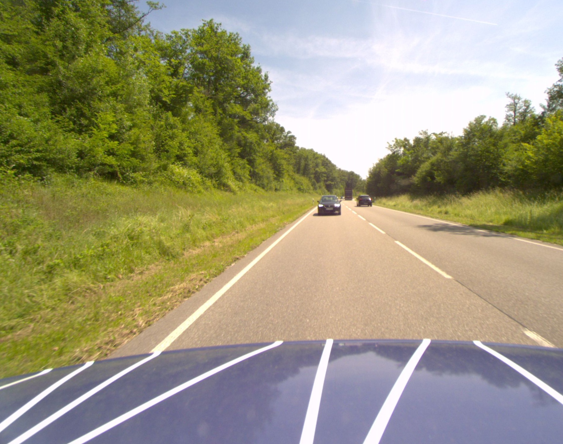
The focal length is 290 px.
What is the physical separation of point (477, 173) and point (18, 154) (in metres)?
28.1

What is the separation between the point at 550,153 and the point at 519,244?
1389cm

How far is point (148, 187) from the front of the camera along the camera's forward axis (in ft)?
55.2

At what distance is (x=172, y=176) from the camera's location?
2137 centimetres

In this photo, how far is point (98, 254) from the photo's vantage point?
8.00 metres

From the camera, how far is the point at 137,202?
1377 cm

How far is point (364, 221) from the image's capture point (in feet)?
54.4

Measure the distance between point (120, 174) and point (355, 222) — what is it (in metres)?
12.1

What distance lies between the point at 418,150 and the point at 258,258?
48.4 meters

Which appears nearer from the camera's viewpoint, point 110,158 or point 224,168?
point 110,158

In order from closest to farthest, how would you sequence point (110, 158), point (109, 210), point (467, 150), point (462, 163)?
point (109, 210) < point (110, 158) < point (467, 150) < point (462, 163)

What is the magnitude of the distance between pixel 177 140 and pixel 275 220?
10.5 metres

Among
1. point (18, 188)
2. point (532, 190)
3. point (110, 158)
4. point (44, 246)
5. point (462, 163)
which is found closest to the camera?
point (44, 246)

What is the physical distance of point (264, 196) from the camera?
1475 inches

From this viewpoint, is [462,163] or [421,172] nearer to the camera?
[462,163]

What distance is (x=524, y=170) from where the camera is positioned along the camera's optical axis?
56.5ft

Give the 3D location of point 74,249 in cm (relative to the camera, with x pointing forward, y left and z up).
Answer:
(795, 482, -61)

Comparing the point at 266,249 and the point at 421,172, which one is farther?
the point at 421,172

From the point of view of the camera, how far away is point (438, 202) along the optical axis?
82.6ft

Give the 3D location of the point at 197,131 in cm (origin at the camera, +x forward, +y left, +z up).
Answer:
(2597, 700, 794)

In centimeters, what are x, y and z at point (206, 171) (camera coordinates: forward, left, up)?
(2433, 581, 420)

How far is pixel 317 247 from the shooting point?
907 cm

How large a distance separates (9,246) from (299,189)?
71.5 meters
